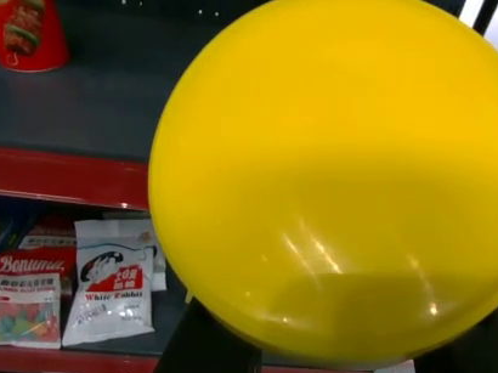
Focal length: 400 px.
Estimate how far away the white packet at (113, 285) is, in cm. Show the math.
Real span ≈ 17.6 cm
Opposite edges: (107, 339), (119, 238)
Apparent span = √((119 − 107)² + (339 − 238)²) = 102 px
Depth = focal length × real span / apparent span = 400 × 17.6 / 102 = 69.0 cm
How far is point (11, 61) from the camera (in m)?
0.392
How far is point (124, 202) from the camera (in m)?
0.334
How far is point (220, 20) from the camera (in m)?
0.540
